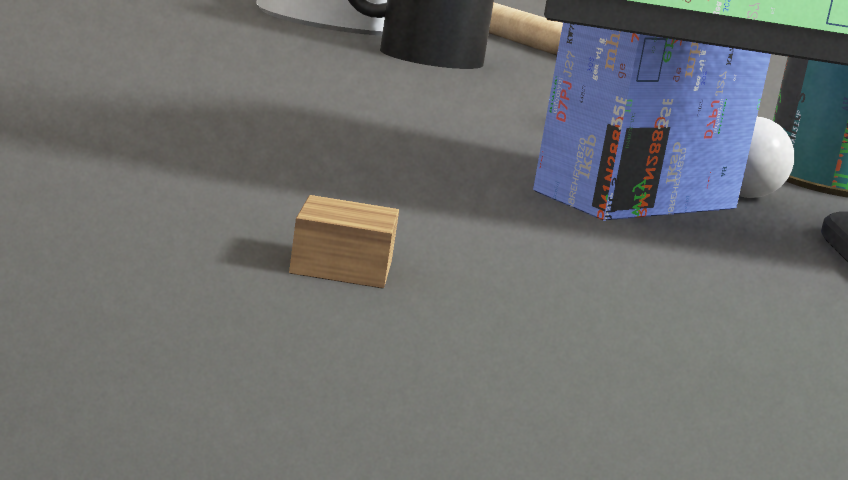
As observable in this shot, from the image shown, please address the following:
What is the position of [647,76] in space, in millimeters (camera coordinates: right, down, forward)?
(94, -69, 549)

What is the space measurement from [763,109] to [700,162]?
354mm

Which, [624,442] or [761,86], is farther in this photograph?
[761,86]

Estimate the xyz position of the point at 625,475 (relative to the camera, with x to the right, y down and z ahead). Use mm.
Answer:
(50, 59, 327)

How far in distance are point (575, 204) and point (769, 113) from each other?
1.259 ft

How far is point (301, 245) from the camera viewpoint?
0.432 meters

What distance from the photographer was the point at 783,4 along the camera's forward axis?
1.617 ft

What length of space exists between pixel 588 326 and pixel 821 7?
163 millimetres

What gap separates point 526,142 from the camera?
693 mm

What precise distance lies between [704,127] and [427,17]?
334 millimetres

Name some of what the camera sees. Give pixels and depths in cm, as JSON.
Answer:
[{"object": "block", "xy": [344, 241], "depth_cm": 43.0}]

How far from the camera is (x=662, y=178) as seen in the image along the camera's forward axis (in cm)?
57.7

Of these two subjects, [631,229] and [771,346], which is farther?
[631,229]

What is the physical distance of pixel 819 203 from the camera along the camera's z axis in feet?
2.158

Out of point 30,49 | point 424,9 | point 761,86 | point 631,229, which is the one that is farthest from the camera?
point 424,9

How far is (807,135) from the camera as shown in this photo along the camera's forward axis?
2.227 feet

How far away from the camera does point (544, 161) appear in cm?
58.6

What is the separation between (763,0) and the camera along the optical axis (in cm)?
49.2
